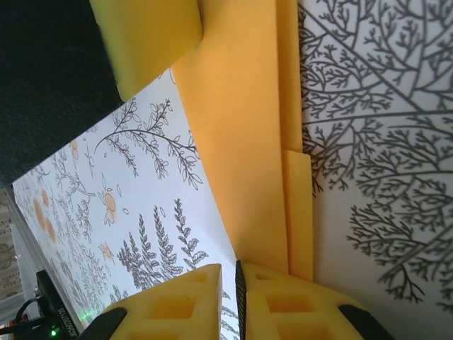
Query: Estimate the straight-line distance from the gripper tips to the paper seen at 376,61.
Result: 75 millimetres
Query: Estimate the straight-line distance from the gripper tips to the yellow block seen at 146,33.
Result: 76 millimetres
